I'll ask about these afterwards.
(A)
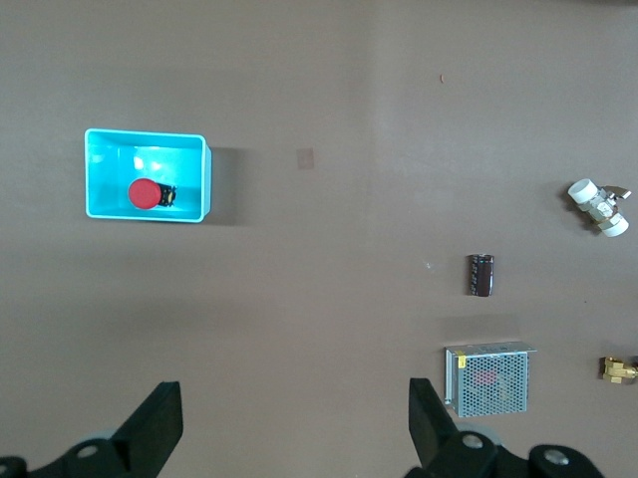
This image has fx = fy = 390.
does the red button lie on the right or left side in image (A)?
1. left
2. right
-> 1
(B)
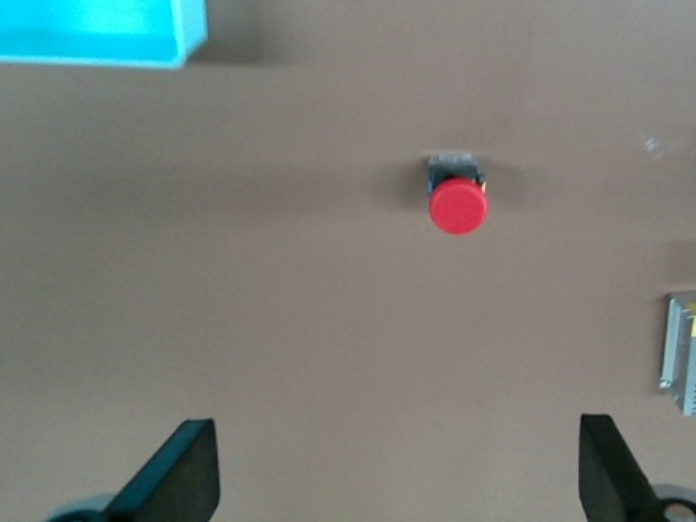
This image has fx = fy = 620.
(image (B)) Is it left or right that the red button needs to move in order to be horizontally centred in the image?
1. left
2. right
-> 1
